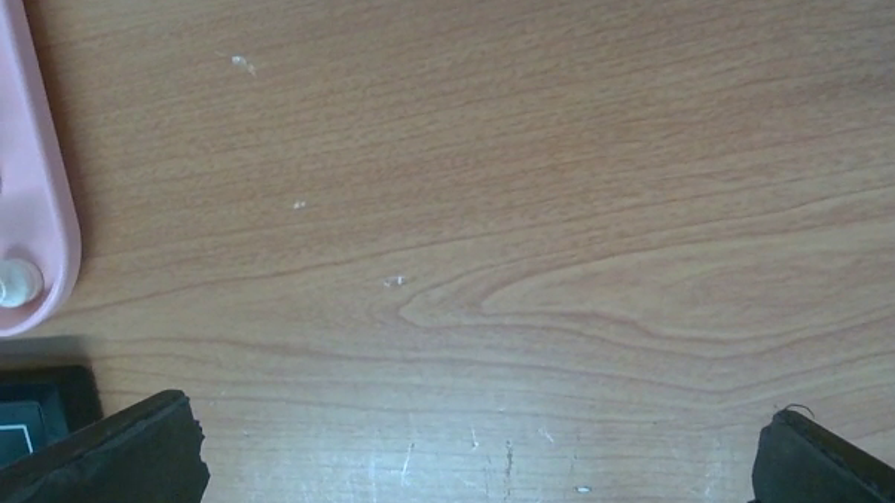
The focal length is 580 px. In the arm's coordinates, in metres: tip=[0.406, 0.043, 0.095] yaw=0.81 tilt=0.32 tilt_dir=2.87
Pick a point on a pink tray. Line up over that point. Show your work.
Pink tray: pixel (37, 215)
Going straight down, the gripper lands at: (527, 294)
Offset right in the picture ≈ -0.165 m
Offset up in the picture ≈ 0.021 m
Picture right, in the arm's axes = (cos(yaw), sin(yaw)) = (cos(0.81), sin(0.81)) = (0.689, 0.724)
Picture up, in the arm's axes = (-sin(yaw), cos(yaw)) = (-0.724, 0.689)
Move = offset right × picture right + offset up × picture up = -0.165 × (0.689, 0.724) + 0.021 × (-0.724, 0.689) = (-0.129, -0.105) m
Target = tip + move = (0.406, 0.043) + (-0.129, -0.105) = (0.277, -0.062) m
Distance to move = √((-0.129)² + (-0.105)²) = 0.166 m
Lined up before the move (within 0.02 m)? 0.166 ≥ 0.02, so no
